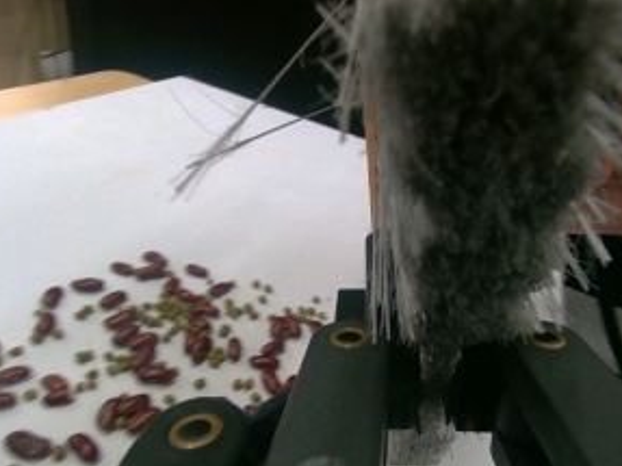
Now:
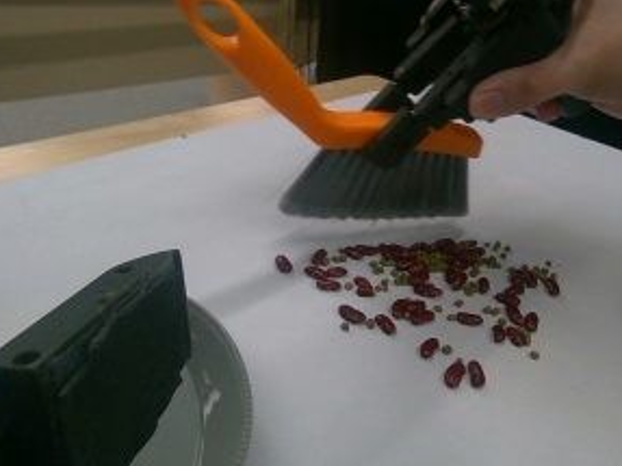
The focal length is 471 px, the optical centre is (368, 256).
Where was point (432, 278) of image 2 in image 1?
[163, 353]
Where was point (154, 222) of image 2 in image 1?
out of view
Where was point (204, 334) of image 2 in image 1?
out of view
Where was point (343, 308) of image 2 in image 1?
[14, 438]
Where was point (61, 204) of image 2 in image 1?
out of view
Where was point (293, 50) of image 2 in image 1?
[38, 36]
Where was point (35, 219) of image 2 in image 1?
out of view
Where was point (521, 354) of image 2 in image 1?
hidden
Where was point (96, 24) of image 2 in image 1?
out of view
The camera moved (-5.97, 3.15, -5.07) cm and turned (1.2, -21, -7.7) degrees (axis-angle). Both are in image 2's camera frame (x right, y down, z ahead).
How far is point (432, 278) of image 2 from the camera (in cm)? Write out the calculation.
Match in image 1: (163, 353)
Lens distortion: small
Corrected for the turn = (163, 353) rotated by (-1.2, 21, 7.7) degrees = (336, 340)
Shift in x = 336 - 432 = -96 px
Pixels from centre = 336 - 368 = -32 px
Depth = (focal length * move right - pixels from centre * move ahead) / shift = (471 * (-5.97) - (-32) * (-5.07)) / (-96) = (-2811.87 - 162.24) / (-96) = -2974.11 / (-96) = 31.0 cm
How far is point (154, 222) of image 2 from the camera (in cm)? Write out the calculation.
Match in image 1: out of view, so can't triangulate
Estimated depth: about 32.2 cm
